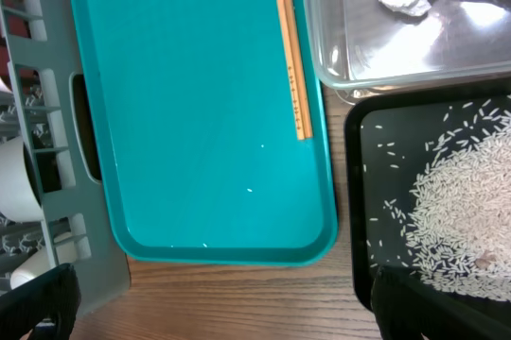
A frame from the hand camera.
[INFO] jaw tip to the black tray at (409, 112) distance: 24.6 centimeters
